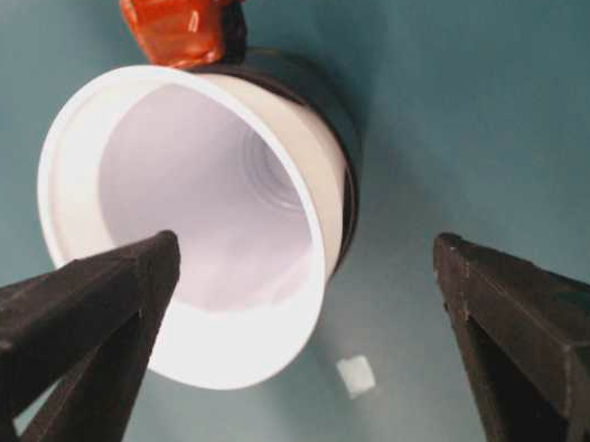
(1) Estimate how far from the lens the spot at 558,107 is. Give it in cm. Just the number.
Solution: 23.1
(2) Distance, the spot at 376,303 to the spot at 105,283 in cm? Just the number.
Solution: 18.3
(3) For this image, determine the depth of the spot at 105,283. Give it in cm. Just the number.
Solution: 9.0
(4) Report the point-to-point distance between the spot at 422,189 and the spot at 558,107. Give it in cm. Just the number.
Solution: 5.3
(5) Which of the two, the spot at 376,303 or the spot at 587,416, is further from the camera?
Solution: spot at 376,303
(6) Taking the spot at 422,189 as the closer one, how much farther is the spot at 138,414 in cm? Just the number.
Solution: 4.5
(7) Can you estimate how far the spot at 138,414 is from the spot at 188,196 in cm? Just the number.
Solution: 12.2
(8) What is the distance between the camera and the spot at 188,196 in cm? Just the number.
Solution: 21.4
